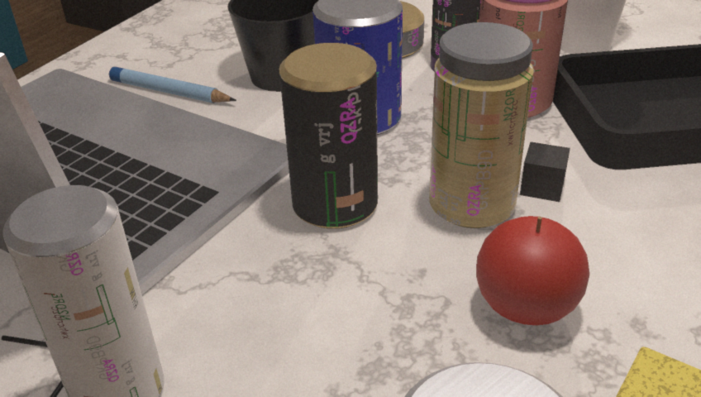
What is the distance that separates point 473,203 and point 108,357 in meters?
0.267

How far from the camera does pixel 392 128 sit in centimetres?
66.1

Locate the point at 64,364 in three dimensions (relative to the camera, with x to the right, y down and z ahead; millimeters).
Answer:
(-149, 86, 385)

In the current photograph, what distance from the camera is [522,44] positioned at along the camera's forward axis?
1.571 ft

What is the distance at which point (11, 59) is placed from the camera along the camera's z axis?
2592 millimetres

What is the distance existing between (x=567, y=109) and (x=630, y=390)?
0.328 meters

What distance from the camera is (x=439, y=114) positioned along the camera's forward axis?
504 mm

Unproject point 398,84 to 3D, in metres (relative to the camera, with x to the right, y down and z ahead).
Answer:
(0.042, -0.098, 0.639)

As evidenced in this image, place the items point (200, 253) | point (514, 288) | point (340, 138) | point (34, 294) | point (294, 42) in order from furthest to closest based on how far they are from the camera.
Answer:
point (294, 42) > point (200, 253) > point (340, 138) > point (514, 288) > point (34, 294)

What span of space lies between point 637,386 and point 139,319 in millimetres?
263

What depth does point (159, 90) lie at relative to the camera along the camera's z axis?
72.3 centimetres

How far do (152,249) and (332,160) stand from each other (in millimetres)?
141

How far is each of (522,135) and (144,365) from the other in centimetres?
28.5

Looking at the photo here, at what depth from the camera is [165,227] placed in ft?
1.763

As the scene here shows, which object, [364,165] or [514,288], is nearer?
[514,288]

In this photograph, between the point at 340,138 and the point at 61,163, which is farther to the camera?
the point at 61,163

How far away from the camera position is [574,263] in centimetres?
43.5

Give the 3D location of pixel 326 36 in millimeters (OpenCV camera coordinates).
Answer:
(-19, -130, 600)

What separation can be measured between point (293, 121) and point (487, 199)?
0.481ft

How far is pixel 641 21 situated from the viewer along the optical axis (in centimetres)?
82.6

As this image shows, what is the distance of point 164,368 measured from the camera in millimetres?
450

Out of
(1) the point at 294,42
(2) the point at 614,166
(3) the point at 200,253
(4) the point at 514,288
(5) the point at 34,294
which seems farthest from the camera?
(1) the point at 294,42
